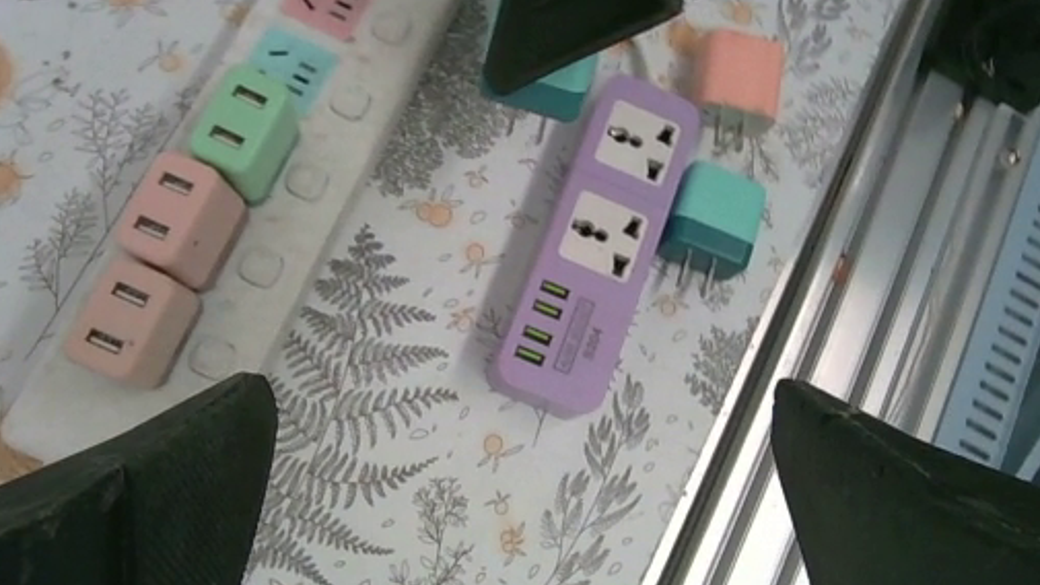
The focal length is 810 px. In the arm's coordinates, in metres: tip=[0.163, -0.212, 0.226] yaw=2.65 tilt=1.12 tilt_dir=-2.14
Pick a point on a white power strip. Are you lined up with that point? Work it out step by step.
White power strip: at (71, 408)
Going straight down, the gripper lands at: (450, 454)
Offset right in the image ≈ -0.149 m
Offset up in the image ≈ 0.013 m
Image right, in the arm's axes = (cos(yaw), sin(yaw)) = (cos(2.65), sin(2.65)) = (-0.882, 0.472)
Image up, in the arm's axes = (-sin(yaw), cos(yaw)) = (-0.472, -0.882)
Move = offset right × image right + offset up × image up = -0.149 × (-0.882, 0.472) + 0.013 × (-0.472, -0.882) = (0.125, -0.082) m
Goal = tip + move = (0.163, -0.212) + (0.125, -0.082) = (0.288, -0.294) m
Distance to move = √(0.125² + (-0.082)²) = 0.149 m
Lined up (within 0.02 m)? 0.149 ≥ 0.02, so no
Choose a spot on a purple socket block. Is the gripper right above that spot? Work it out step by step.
Purple socket block: at (555, 363)
Going straight down, the gripper lands at: (450, 454)
Offset right in the image ≈ 0.042 m
Offset up in the image ≈ 0.036 m
Image right, in the arm's axes = (cos(yaw), sin(yaw)) = (cos(2.65), sin(2.65)) = (-0.882, 0.472)
Image up, in the arm's axes = (-sin(yaw), cos(yaw)) = (-0.472, -0.882)
Move = offset right × image right + offset up × image up = 0.042 × (-0.882, 0.472) + 0.036 × (-0.472, -0.882) = (-0.054, -0.012) m
Goal = tip + move = (0.163, -0.212) + (-0.054, -0.012) = (0.109, -0.224) m
Distance to move = √((-0.054)² + (-0.012)²) = 0.055 m
Lined up (within 0.02 m)? 0.055 ≥ 0.02, so no
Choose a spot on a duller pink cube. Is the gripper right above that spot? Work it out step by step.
Duller pink cube: at (180, 227)
Going straight down, the gripper lands at: (450, 454)
Offset right in the image ≈ -0.103 m
Offset up in the image ≈ 0.073 m
Image right, in the arm's axes = (cos(yaw), sin(yaw)) = (cos(2.65), sin(2.65)) = (-0.882, 0.472)
Image up, in the arm's axes = (-sin(yaw), cos(yaw)) = (-0.472, -0.882)
Move = offset right × image right + offset up × image up = -0.103 × (-0.882, 0.472) + 0.073 × (-0.472, -0.882) = (0.056, -0.113) m
Goal = tip + move = (0.163, -0.212) + (0.056, -0.113) = (0.219, -0.325) m
Distance to move = √(0.056² + (-0.113)²) = 0.126 m
Lined up (within 0.02 m)? 0.126 ≥ 0.02, so no
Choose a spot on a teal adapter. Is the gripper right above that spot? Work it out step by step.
Teal adapter: at (715, 219)
Going straight down, the gripper lands at: (450, 454)
Offset right in the image ≈ 0.120 m
Offset up in the image ≈ 0.107 m
Image right, in the arm's axes = (cos(yaw), sin(yaw)) = (cos(2.65), sin(2.65)) = (-0.882, 0.472)
Image up, in the arm's axes = (-sin(yaw), cos(yaw)) = (-0.472, -0.882)
Move = offset right × image right + offset up × image up = 0.120 × (-0.882, 0.472) + 0.107 × (-0.472, -0.882) = (-0.156, -0.038) m
Goal = tip + move = (0.163, -0.212) + (-0.156, -0.038) = (0.007, -0.250) m
Distance to move = √((-0.156)² + (-0.038)²) = 0.161 m
Lined up (within 0.02 m)? 0.161 ≥ 0.02, so no
